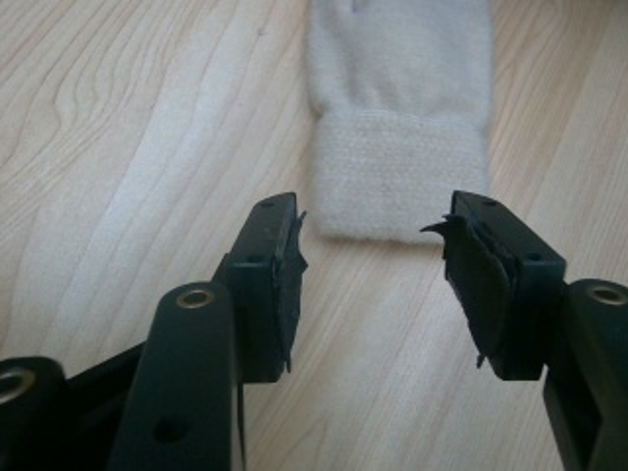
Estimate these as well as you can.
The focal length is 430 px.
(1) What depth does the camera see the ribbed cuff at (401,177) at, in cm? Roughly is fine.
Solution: Close to 18 cm.
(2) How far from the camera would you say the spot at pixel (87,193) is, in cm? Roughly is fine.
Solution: About 17 cm.
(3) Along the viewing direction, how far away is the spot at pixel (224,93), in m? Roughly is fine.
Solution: 0.19 m, roughly.
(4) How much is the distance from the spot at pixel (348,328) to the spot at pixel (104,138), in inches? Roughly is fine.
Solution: Looks like 5 in.
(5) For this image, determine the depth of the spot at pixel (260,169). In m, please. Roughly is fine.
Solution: It's roughly 0.18 m from the lens.
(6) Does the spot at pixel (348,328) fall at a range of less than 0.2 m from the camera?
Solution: Yes
